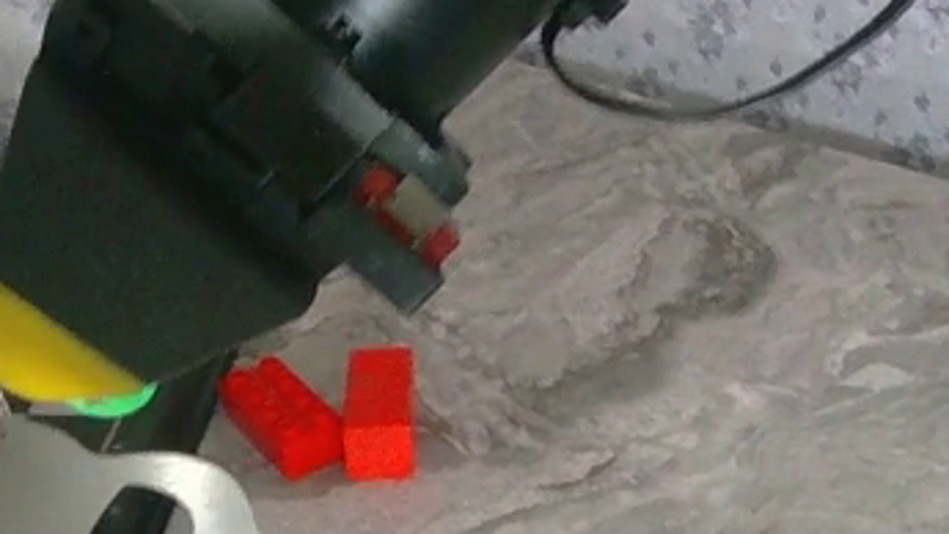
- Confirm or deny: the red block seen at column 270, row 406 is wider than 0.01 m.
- yes
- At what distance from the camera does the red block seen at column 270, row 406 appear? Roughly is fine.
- 0.48 m
